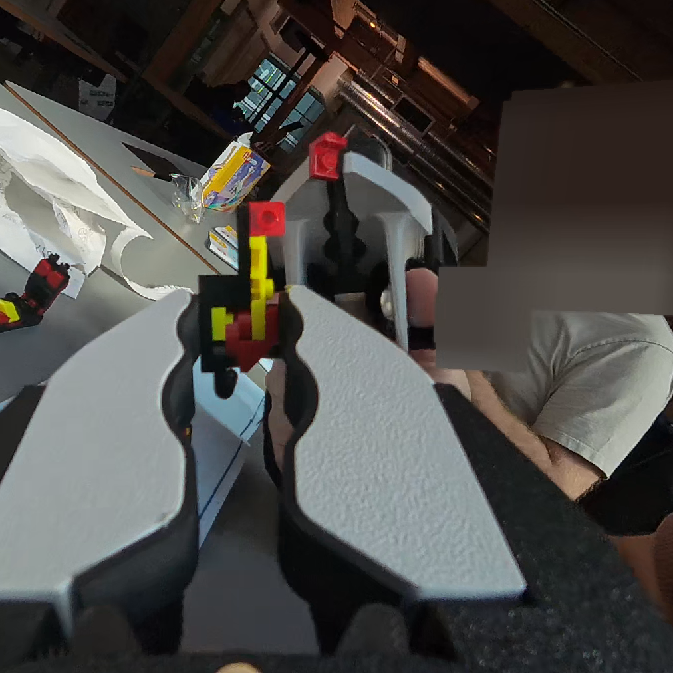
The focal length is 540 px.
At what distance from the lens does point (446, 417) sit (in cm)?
9.1

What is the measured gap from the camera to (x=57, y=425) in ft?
0.257

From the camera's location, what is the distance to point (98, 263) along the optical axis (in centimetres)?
38.7

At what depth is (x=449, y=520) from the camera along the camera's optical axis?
74mm

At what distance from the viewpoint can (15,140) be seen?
348 millimetres

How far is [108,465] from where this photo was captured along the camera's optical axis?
2.88 inches

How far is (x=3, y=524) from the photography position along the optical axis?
0.206 ft

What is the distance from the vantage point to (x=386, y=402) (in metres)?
0.093

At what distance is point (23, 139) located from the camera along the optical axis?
356 millimetres

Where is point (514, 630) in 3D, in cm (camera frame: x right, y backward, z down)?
(1.9, -6.3, 3.2)

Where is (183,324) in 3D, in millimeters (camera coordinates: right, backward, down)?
(-32, -106, -2)
